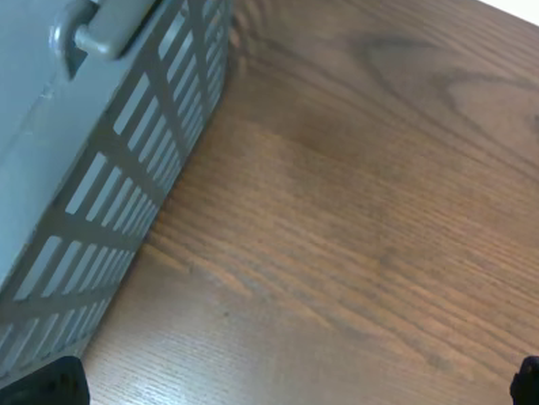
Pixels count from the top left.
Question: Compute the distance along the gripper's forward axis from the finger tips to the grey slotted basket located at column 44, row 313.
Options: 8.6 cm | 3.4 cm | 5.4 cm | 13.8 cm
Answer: 8.6 cm

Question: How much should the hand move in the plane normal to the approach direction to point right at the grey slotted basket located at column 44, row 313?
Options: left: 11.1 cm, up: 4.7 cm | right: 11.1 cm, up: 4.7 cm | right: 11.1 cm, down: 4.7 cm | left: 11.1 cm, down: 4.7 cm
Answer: left: 11.1 cm, down: 4.7 cm

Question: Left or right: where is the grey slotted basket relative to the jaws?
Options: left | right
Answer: left

